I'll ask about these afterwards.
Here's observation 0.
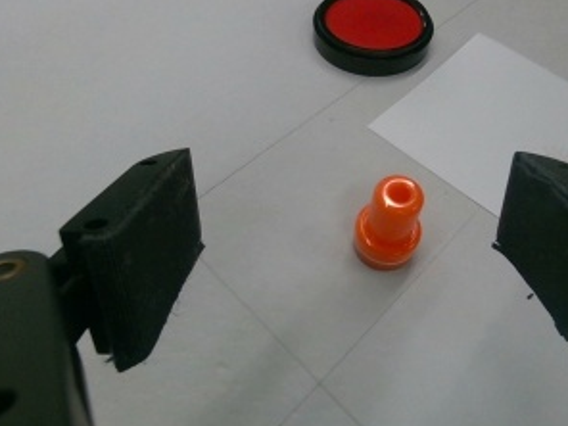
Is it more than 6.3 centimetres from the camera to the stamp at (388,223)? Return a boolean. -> True
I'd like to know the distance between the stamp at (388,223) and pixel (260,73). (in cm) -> 12.8 centimetres.
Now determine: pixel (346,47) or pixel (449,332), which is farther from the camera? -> Pixel (346,47).
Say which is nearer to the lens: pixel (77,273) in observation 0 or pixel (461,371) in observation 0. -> Pixel (77,273) in observation 0.
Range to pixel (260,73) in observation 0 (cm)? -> 23.1 centimetres.
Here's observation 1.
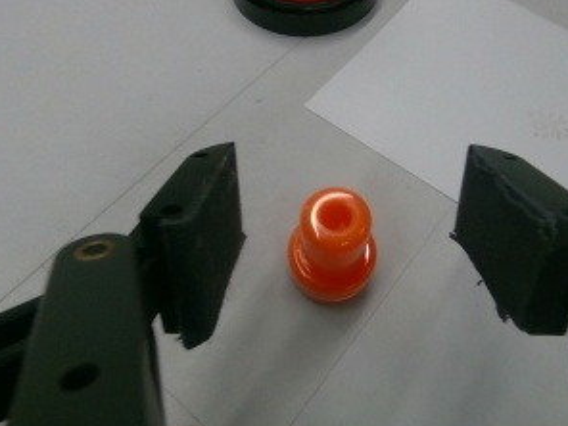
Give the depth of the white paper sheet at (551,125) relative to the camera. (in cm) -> 15.2 centimetres.
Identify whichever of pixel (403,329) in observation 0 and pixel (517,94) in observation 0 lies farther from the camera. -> Pixel (517,94) in observation 0.
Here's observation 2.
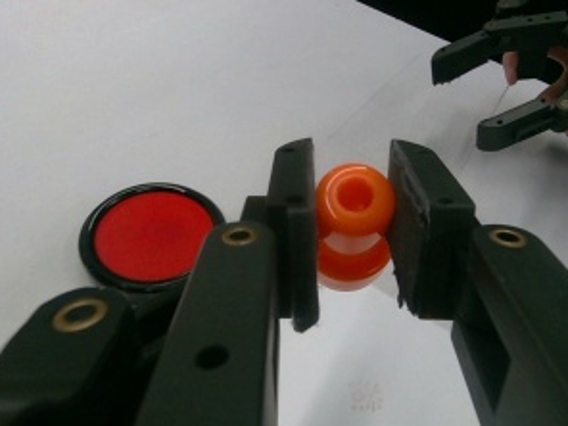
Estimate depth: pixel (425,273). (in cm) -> 8.4 centimetres.
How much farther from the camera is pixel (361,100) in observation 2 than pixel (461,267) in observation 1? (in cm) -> 20.9 centimetres.
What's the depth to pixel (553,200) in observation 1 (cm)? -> 7.6 centimetres.
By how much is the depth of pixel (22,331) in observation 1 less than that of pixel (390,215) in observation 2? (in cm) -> 3.1 centimetres.
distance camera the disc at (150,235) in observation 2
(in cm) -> 21.1 centimetres.
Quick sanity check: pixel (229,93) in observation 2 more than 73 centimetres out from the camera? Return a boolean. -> False
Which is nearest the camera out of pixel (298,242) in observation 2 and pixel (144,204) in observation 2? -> Pixel (298,242) in observation 2.
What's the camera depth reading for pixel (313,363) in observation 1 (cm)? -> 12.0 centimetres.
